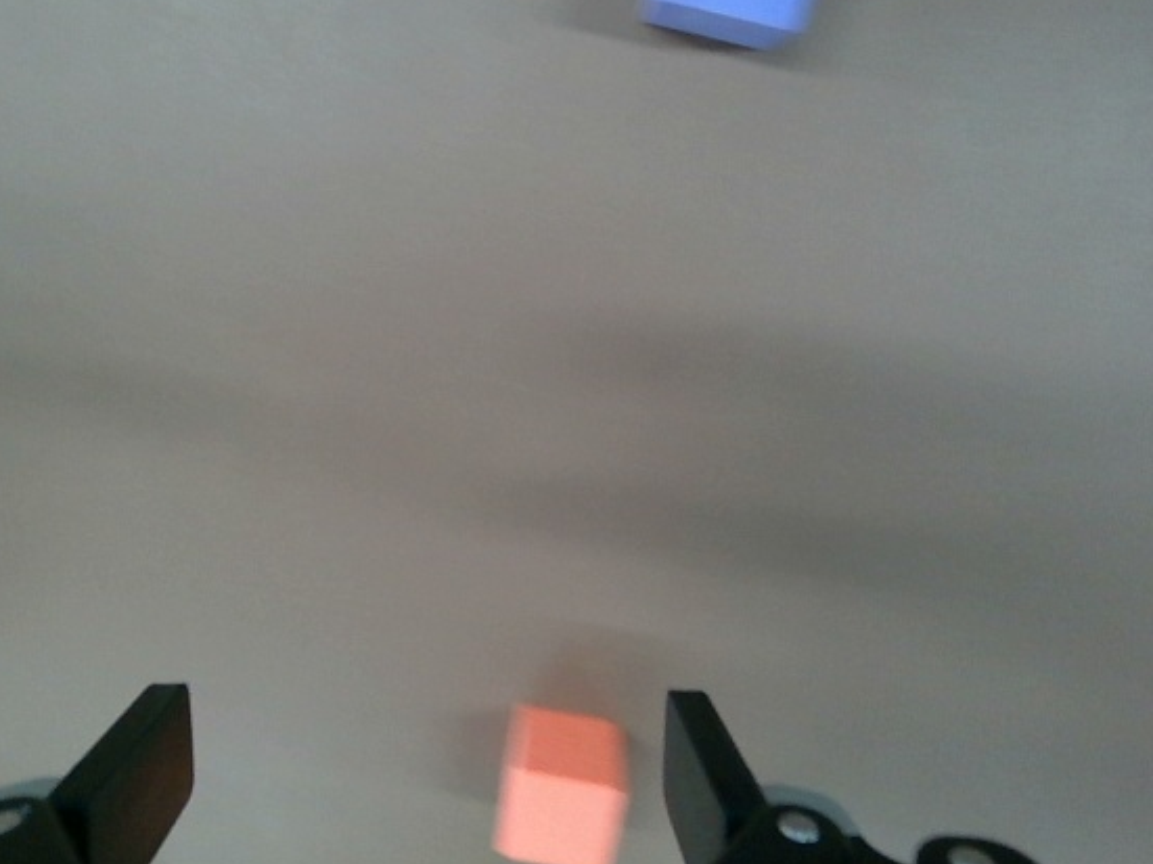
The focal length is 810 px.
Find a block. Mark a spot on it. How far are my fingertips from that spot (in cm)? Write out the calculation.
Where the fingertips would meet: pixel (435, 705), depth ≈ 16.4 cm
Block: pixel (563, 772), depth ≈ 45.9 cm
Ahead = object depth - fingertip depth = 45.9 - 16.4 = 29.5 cm
Right of the fingertips ≈ 5.4 cm
Down from the fingertips ≈ 14.6 cm
Distance = sqrt(ahead^2 + right^2 + down^2) = sqrt(29.5^2 + 5.4^2 + 14.6^2) = 33.4 cm
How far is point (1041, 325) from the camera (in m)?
0.409
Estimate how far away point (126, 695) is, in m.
0.532
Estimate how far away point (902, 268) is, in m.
0.407
